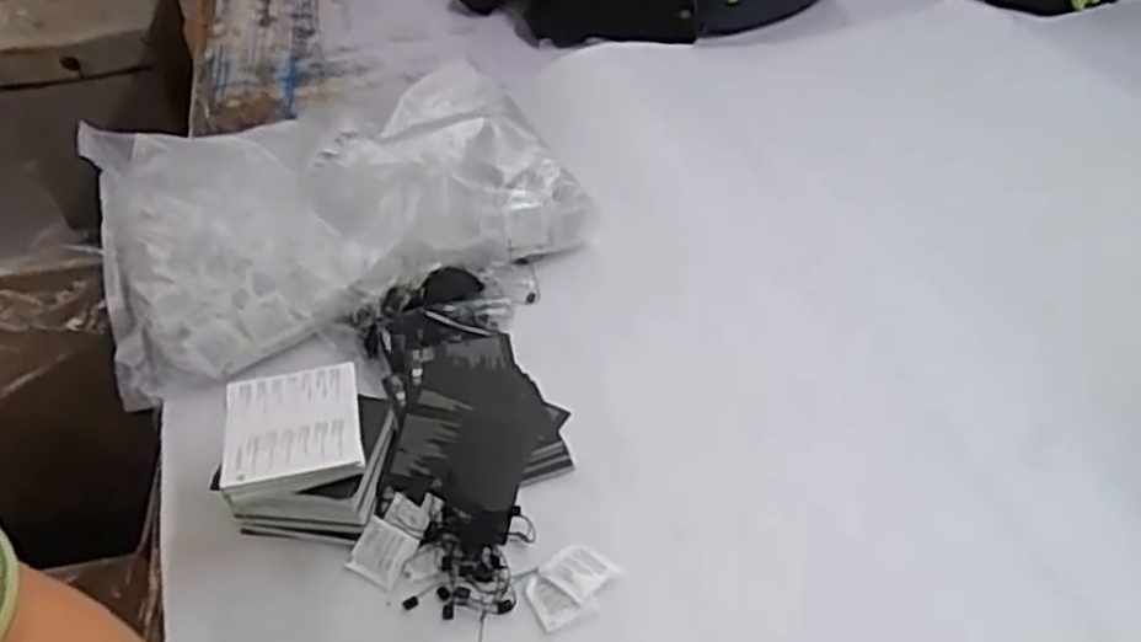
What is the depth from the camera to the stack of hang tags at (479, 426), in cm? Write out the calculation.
Edge pixels: (504, 334), (441, 499)
Real span parallel to the image plane ~ 13.6 cm
Span in pixels = sqrt((504 - 441)**2 + (499 - 334)**2) = 177 px
Focal length ~ 930 px
Depth = focal length * real span / span in pixels = 930 * 13.6 / 177 = 71.5 cm
